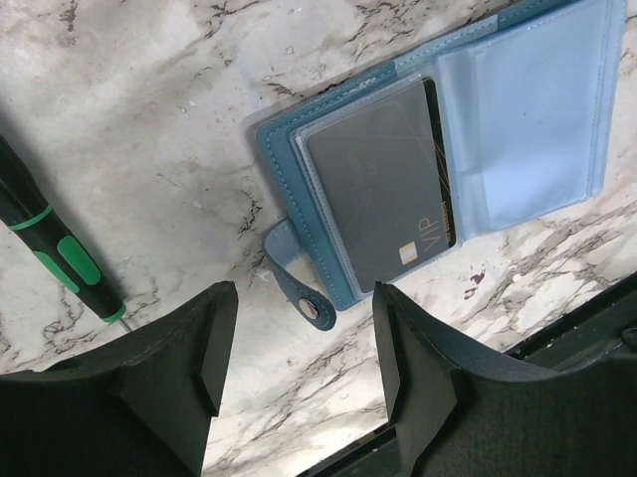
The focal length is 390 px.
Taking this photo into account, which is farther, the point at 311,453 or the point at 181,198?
the point at 311,453

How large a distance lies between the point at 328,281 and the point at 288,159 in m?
0.06

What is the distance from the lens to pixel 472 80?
14.9 centimetres

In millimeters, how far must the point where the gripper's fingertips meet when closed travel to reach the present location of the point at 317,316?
17

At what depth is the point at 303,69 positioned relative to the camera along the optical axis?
137 millimetres

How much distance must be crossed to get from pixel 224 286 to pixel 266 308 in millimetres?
56

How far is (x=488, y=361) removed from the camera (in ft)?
0.24

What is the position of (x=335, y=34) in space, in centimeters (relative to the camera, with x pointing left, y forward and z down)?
(-0.5, 13.4, -7.3)

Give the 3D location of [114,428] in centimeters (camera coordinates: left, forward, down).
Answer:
(3.3, 6.2, 3.0)

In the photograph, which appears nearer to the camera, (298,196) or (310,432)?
(298,196)

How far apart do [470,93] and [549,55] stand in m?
0.04

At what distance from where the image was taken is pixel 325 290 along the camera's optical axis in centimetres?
19.4

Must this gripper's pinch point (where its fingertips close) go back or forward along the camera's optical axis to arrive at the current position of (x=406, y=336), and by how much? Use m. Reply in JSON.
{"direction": "back", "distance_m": 0.053}

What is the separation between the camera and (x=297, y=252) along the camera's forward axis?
17.2 centimetres

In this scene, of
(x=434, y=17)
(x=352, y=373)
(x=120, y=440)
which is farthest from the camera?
(x=352, y=373)

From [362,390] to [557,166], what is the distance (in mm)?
172

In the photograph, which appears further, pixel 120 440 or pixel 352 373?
pixel 352 373

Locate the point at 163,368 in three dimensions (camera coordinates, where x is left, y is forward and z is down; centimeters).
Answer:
(3.3, 8.0, 2.6)

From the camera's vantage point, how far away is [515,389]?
4.2 cm

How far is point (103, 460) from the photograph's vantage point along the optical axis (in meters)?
0.06

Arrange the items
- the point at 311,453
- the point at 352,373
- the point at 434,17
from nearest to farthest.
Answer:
the point at 434,17
the point at 352,373
the point at 311,453

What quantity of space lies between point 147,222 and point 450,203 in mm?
128

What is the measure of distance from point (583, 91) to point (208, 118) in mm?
160

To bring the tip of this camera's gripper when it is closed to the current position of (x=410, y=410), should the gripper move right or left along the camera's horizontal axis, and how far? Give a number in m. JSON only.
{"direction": "right", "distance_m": 0.028}

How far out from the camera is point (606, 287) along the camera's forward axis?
294mm

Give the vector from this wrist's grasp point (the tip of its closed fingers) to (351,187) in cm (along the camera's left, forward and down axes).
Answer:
(-1.8, 0.3, -4.1)

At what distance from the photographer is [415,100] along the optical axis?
0.478ft
